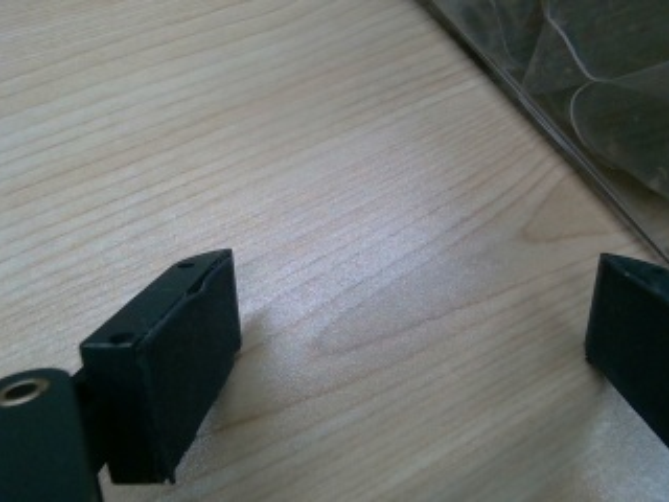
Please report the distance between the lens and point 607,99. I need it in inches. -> 4.2 in
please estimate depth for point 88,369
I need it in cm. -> 6.4 cm
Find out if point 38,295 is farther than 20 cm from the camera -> No
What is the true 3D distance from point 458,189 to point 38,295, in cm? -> 11.1 cm
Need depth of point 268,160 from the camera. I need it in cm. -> 13.2 cm
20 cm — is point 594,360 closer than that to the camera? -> Yes
